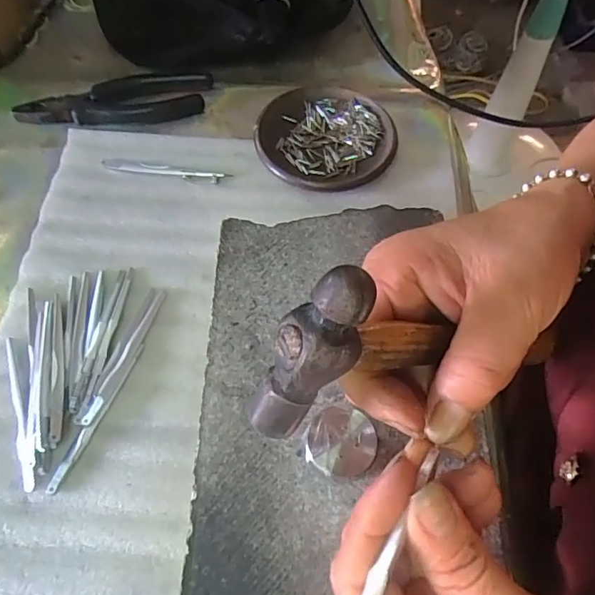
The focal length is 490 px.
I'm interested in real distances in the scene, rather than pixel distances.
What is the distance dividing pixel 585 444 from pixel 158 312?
0.870 ft

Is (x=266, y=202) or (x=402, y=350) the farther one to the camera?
(x=266, y=202)

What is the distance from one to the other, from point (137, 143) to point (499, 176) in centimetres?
82.5

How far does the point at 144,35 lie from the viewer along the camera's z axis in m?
0.465

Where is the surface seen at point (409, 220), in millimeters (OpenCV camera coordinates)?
(72, -50, 317)

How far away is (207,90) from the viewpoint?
1.446 ft

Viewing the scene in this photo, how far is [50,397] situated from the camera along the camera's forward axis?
302mm

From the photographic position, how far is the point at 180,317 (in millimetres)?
340

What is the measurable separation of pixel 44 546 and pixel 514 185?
102.5cm

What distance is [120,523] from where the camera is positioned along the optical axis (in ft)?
0.915

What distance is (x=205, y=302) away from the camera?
0.348 m

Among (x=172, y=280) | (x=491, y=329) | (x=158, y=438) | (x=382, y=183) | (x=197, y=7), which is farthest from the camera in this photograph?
(x=197, y=7)

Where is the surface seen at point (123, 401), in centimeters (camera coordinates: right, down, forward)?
(-11.2, 6.7, 31.1)

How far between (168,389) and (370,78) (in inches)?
13.65

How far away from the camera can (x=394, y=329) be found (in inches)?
6.59

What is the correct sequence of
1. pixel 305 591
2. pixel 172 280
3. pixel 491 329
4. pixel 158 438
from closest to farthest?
pixel 491 329
pixel 305 591
pixel 158 438
pixel 172 280

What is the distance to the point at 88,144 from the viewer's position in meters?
0.410

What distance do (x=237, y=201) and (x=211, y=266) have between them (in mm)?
63

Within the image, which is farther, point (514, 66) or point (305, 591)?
point (514, 66)

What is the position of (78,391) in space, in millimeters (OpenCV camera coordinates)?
(-140, 60, 307)

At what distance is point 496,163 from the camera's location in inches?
39.76

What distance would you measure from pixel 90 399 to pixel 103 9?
373 mm

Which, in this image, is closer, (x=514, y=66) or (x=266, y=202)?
(x=266, y=202)
